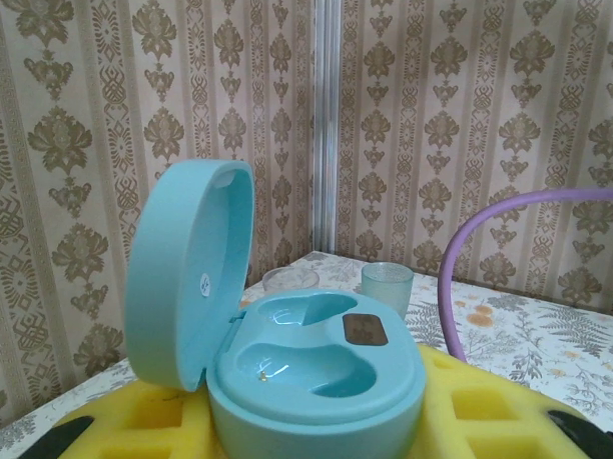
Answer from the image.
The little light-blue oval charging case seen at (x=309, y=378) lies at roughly 3 inches from the camera.
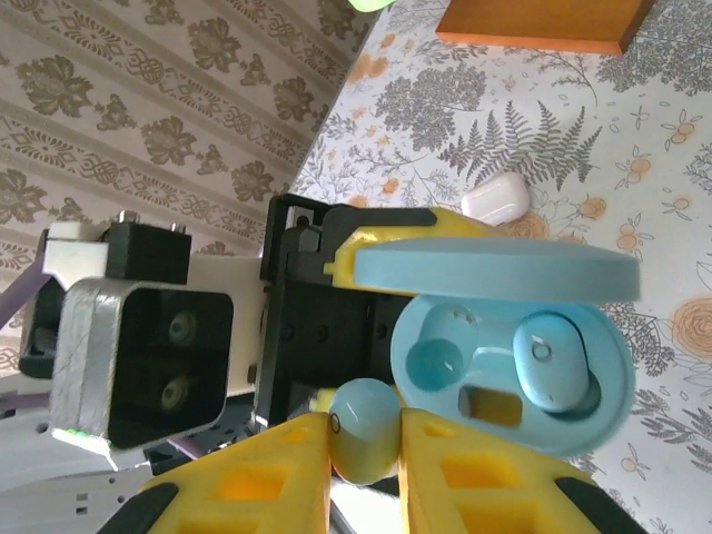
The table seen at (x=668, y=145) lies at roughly 13 inches from the camera.
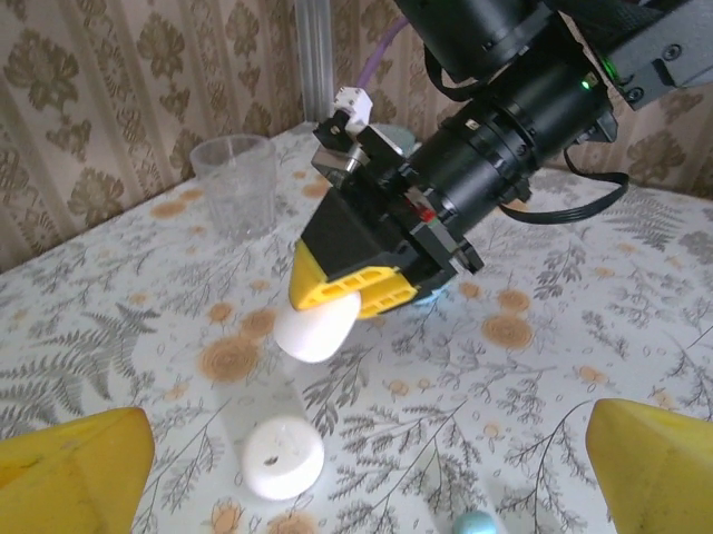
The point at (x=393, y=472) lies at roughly 10 inches from the camera.
